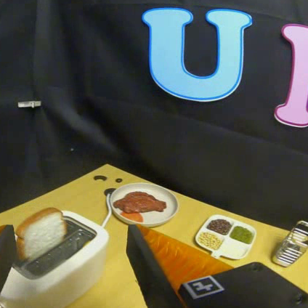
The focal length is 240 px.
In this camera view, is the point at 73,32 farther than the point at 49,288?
Yes

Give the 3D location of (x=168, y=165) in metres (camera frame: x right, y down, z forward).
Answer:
(0.050, 0.046, 0.807)

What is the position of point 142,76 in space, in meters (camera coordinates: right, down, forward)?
(-0.025, -0.284, 0.729)

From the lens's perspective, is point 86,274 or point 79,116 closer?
point 86,274

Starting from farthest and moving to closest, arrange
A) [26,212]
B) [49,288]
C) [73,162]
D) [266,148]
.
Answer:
[73,162], [266,148], [26,212], [49,288]

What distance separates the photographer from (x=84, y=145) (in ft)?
3.115

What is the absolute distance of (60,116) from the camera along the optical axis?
89.3 centimetres

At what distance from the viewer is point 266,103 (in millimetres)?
595

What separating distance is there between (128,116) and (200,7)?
1.567 ft

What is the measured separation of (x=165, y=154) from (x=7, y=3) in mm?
910

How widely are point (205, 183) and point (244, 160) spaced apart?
0.511ft

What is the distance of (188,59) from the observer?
2.117 feet

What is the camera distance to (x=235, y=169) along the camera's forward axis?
0.700 m

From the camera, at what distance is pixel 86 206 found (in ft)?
2.081

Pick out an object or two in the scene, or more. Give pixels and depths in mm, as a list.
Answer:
- white toaster [56, 278]: 251 mm

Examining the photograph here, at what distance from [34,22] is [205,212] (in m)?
1.041

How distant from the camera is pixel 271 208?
0.677m

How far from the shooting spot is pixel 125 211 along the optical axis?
62.0 cm
